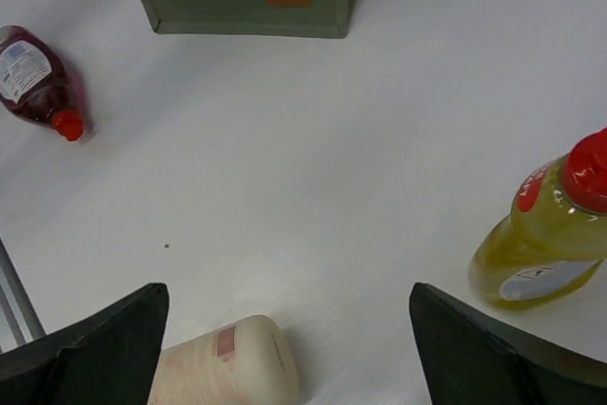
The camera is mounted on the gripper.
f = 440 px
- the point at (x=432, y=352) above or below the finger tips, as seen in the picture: Below.
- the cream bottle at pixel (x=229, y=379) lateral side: Left.
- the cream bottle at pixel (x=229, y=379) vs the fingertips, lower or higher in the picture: Lower.
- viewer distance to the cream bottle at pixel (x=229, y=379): 30 cm.
